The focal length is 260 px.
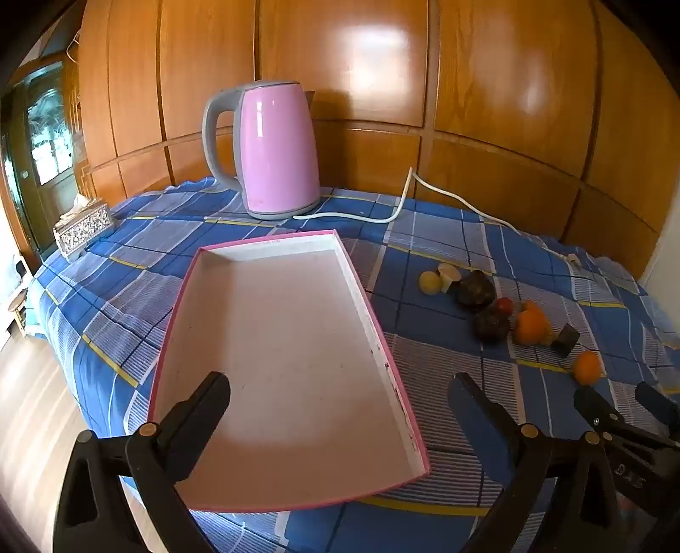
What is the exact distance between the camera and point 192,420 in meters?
0.067

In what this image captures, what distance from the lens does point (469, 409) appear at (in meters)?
0.080

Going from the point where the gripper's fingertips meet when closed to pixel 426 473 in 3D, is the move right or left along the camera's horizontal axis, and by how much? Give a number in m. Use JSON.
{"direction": "right", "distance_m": 0.052}

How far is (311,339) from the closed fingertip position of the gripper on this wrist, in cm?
10.8

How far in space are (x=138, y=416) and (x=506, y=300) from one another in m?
0.408

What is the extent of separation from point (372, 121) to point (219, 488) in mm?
608

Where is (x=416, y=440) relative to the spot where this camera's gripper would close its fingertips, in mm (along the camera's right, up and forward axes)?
(49, -55, 9)

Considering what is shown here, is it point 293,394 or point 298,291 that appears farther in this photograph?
point 298,291

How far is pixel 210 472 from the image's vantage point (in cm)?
13.9

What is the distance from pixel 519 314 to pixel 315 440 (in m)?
0.247

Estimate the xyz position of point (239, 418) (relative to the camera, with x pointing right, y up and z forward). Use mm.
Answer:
(-75, -94, 175)

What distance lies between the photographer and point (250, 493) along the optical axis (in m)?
0.132

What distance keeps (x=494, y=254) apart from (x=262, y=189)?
0.400 metres

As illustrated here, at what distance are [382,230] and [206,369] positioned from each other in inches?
12.52

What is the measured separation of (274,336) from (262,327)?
18mm

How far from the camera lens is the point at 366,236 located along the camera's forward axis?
0.383 metres

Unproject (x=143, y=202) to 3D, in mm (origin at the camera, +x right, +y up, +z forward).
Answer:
(-598, 288, 601)

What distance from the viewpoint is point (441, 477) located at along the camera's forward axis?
141 millimetres

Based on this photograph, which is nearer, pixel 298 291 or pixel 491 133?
pixel 298 291

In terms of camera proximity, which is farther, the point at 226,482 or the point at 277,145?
the point at 277,145

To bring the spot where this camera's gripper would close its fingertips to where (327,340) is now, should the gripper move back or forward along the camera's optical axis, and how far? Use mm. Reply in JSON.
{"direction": "forward", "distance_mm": 105}

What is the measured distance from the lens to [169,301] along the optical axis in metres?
0.275

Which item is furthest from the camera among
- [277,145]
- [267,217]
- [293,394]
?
[267,217]

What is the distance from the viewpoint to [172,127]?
54.9cm

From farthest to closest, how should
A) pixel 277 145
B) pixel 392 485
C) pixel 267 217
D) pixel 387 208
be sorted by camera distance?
pixel 387 208
pixel 267 217
pixel 277 145
pixel 392 485

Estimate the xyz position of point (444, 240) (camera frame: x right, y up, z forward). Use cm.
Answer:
(17.2, 8.9, 39.1)

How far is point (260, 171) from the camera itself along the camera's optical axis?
37.4 centimetres
